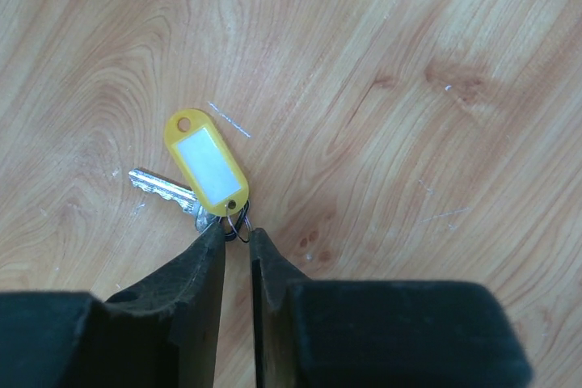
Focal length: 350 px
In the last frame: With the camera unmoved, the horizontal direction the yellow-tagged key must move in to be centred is right.
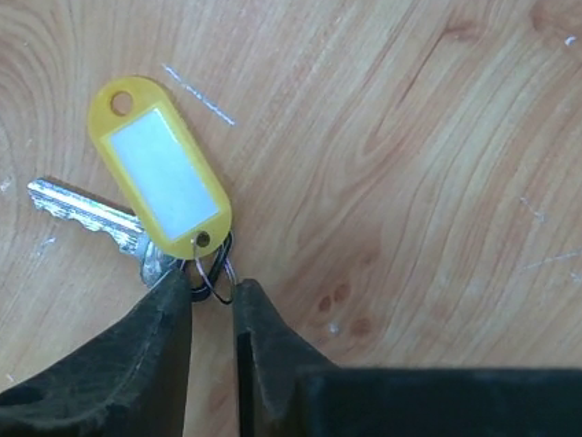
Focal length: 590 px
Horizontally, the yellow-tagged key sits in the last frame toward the left.
